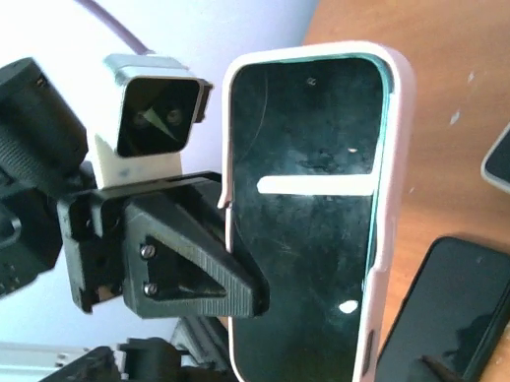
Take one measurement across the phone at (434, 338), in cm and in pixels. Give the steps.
Real size: about 7.2 cm
Edges: (396, 320), (485, 364)
Size in the image = sqrt((485 - 396)^2 + (364 - 320)^2) = 99 px
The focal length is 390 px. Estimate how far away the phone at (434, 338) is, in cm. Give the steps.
Depth = focal length * real size / size in the image = 390 * 7.2 / 99 = 28.4 cm
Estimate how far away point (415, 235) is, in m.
0.333
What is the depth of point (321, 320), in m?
0.142
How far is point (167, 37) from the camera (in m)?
0.697
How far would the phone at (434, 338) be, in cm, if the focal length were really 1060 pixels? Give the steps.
Depth = focal length * real size / size in the image = 1060 * 7.2 / 99 = 77.1 cm
